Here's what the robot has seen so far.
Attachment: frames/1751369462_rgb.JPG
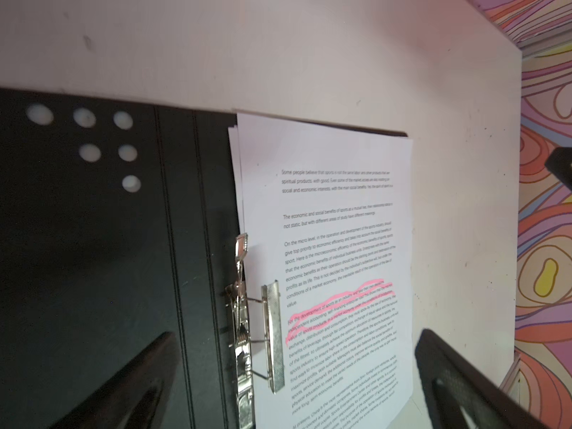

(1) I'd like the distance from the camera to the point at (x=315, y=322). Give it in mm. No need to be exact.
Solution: 208 mm
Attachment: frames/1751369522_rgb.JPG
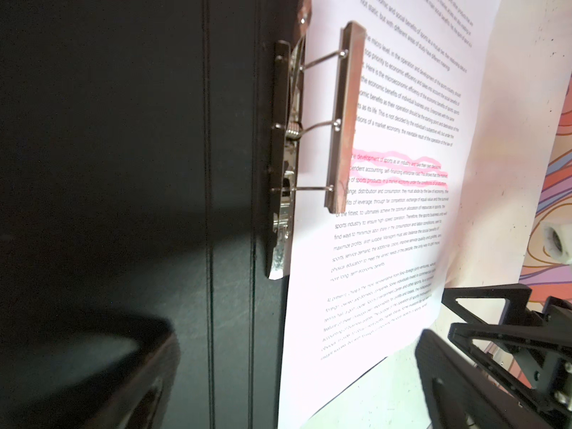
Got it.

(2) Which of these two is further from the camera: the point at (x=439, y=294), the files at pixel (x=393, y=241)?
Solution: The point at (x=439, y=294)
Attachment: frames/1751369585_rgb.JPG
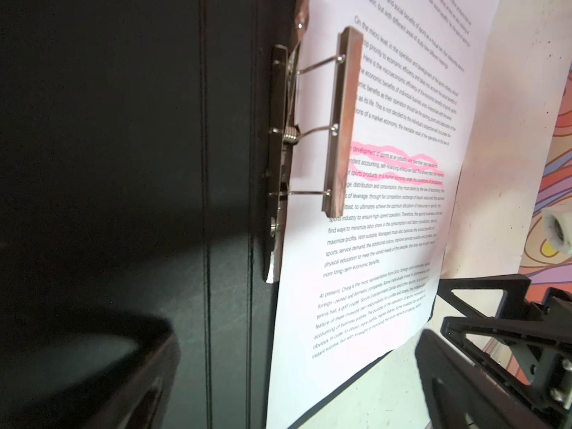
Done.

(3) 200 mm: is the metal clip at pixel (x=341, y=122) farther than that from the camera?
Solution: No
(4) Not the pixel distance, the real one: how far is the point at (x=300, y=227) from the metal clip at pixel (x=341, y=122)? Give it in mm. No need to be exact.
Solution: 54 mm
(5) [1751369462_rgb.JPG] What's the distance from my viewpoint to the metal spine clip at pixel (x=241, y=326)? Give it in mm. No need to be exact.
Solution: 167 mm
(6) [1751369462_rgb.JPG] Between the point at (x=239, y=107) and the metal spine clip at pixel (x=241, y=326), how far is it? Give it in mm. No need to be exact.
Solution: 139 mm
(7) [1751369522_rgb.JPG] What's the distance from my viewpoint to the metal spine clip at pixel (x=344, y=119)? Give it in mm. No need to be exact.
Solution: 98 mm
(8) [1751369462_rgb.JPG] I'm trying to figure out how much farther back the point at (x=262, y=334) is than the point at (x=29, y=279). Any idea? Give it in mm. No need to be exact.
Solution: 69 mm
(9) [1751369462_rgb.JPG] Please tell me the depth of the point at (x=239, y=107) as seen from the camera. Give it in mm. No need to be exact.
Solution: 160 mm
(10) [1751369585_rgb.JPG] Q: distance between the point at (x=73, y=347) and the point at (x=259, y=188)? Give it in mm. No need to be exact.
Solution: 83 mm
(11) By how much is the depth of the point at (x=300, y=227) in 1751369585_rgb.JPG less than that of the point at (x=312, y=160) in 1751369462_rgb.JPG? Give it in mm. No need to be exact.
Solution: 69 mm
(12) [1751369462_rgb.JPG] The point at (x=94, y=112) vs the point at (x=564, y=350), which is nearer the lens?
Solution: The point at (x=94, y=112)
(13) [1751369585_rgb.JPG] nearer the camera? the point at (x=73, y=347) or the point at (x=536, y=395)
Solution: The point at (x=73, y=347)
